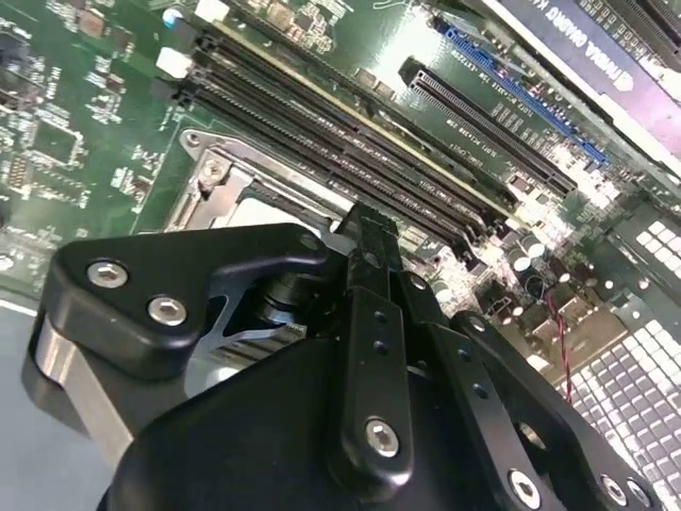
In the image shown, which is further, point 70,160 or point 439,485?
point 70,160

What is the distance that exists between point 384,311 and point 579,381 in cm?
16.7

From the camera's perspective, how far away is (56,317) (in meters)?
0.069

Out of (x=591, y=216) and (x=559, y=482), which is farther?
(x=591, y=216)

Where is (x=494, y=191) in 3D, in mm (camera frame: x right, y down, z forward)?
(71, -28, 191)

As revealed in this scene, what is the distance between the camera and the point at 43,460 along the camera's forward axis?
26.6 centimetres

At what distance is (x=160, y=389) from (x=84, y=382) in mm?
12

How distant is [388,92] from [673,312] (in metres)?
0.158

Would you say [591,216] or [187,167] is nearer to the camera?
[187,167]

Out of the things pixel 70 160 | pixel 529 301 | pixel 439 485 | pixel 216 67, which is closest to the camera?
pixel 439 485

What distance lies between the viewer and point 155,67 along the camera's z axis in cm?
15.3

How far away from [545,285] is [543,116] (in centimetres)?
8.5

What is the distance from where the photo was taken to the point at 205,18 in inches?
5.04

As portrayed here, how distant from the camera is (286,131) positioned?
0.168 meters

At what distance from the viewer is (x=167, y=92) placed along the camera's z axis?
0.141m

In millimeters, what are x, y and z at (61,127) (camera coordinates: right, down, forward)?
(-109, -49, 163)

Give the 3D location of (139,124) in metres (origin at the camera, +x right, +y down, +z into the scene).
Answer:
(-0.078, -0.050, 0.165)

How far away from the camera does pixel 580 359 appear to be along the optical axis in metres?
0.214

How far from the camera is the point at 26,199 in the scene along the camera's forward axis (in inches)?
7.08

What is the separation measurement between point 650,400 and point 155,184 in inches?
9.17

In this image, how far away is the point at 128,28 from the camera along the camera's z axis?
14.5 cm

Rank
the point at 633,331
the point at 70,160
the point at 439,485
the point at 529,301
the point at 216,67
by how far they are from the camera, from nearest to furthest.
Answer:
the point at 439,485 < the point at 216,67 < the point at 70,160 < the point at 633,331 < the point at 529,301
